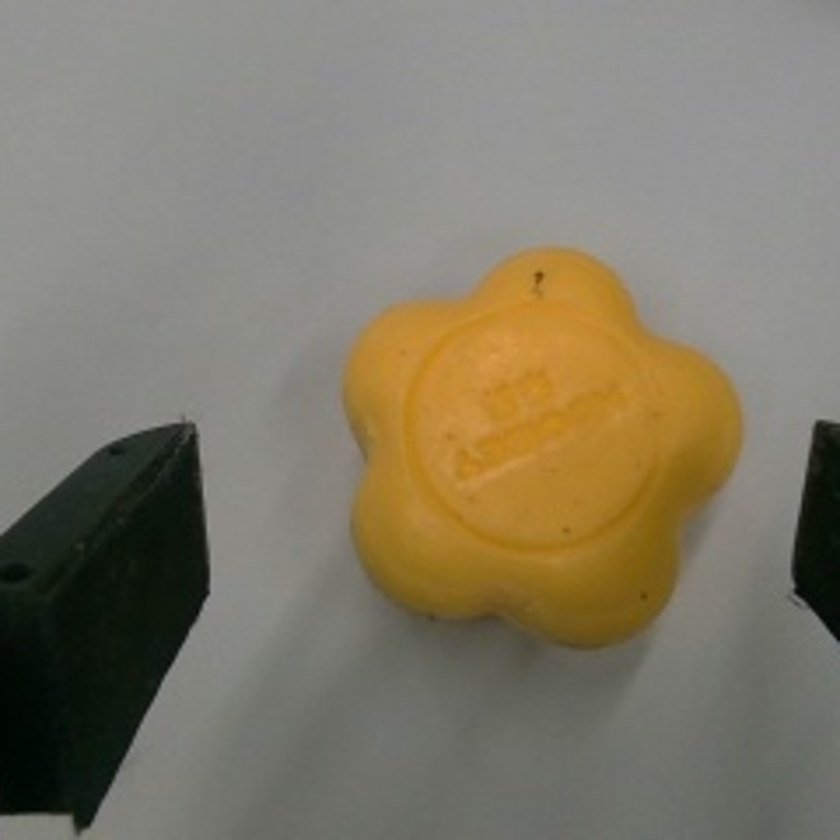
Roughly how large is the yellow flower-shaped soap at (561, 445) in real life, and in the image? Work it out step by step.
Actual span ≈ 6.1 cm
Endpoints: (344, 398), (724, 481)
Span in pixels = sqrt((724 - 344)^2 + (481 - 398)^2) = 389 px
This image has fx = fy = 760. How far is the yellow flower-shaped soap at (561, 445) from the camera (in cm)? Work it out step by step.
Depth = focal length * actual span / span in pixels = 760 * 6.1 / 389 = 11.9 cm
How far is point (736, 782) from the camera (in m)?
0.129
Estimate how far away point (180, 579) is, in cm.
8.9
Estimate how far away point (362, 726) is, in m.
0.136
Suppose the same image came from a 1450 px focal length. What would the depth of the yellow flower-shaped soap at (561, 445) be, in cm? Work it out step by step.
Depth = focal length * actual span / span in pixels = 1450 * 6.1 / 389 = 22.7 cm
